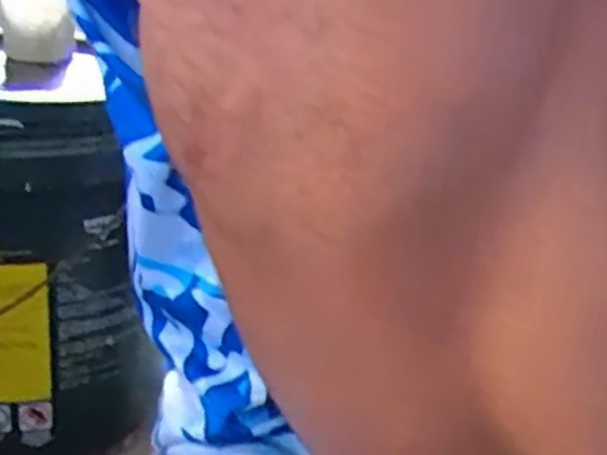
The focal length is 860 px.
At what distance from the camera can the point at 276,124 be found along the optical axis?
0.163m

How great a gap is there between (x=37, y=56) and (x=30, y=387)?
28.3 centimetres

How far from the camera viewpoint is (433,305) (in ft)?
0.654

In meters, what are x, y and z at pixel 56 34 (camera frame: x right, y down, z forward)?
(-0.221, -0.172, 0.773)

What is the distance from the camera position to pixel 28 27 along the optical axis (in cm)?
76.2

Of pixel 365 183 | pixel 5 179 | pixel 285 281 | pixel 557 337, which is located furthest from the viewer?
pixel 5 179

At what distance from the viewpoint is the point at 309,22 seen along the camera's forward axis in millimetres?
156

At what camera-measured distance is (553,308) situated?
209 millimetres

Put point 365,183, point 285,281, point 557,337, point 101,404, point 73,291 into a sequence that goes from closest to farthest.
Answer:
1. point 365,183
2. point 285,281
3. point 557,337
4. point 73,291
5. point 101,404

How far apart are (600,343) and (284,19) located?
4.73 inches

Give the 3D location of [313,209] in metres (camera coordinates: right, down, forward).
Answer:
(0.002, -0.004, 0.169)

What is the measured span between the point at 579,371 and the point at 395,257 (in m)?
0.073

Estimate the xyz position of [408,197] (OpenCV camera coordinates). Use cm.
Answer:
(2.0, -0.6, 17.0)

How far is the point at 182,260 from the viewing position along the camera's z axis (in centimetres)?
30.7

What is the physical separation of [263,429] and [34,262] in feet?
1.270

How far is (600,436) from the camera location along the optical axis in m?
0.245

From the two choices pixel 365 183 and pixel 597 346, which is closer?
pixel 365 183

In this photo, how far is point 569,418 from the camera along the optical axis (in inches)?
9.40

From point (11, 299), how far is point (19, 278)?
0.017m

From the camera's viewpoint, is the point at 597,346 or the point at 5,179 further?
the point at 5,179

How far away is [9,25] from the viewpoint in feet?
2.521

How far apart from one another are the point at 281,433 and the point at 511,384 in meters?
0.120

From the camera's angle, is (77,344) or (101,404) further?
(101,404)
